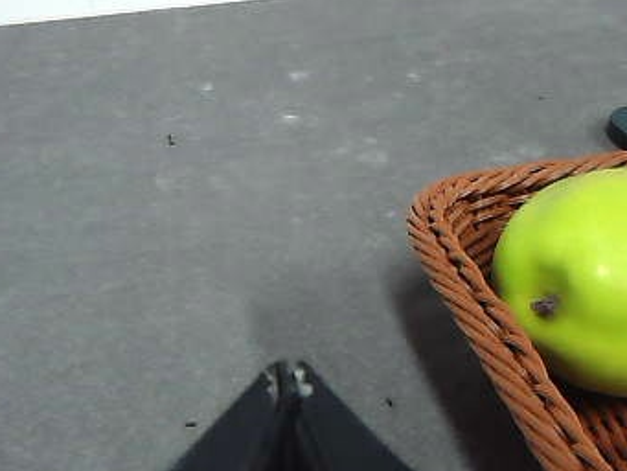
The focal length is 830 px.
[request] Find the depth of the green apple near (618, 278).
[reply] 24.9cm
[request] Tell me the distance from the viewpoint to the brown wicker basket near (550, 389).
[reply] 22.0cm
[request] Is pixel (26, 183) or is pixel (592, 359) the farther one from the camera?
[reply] pixel (26, 183)
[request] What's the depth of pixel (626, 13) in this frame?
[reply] 67.1cm
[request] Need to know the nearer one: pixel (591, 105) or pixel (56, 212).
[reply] pixel (56, 212)
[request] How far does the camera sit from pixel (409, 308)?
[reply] 36.0cm
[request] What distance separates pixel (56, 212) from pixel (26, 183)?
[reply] 4.4cm
